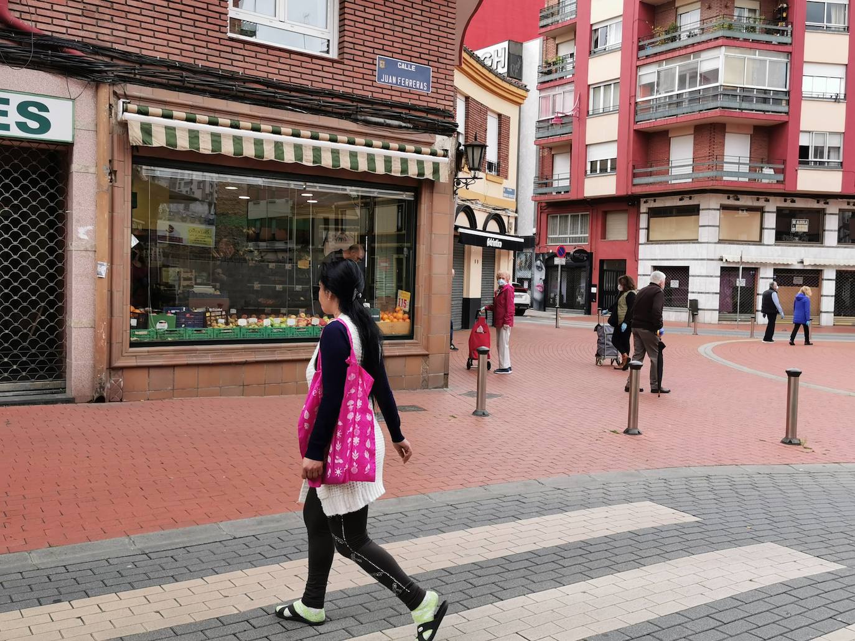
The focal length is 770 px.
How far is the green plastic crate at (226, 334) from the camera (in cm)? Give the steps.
Endpoints: (208, 329), (239, 327)
Real size ≈ 41.4 cm
Apparent size = √((239 - 208)² + (329 - 327)²) = 31 px
Depth = focal length × real size / apparent size = 770 × 41.4 / 31 = 1028.3 cm
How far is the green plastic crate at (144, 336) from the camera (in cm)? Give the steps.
Endpoints: (130, 336), (158, 335)
Real size ≈ 34.9 cm
Apparent size = √((158 - 130)² + (336 - 335)²) = 28 px
Depth = focal length × real size / apparent size = 770 × 34.9 / 28 = 959.8 cm
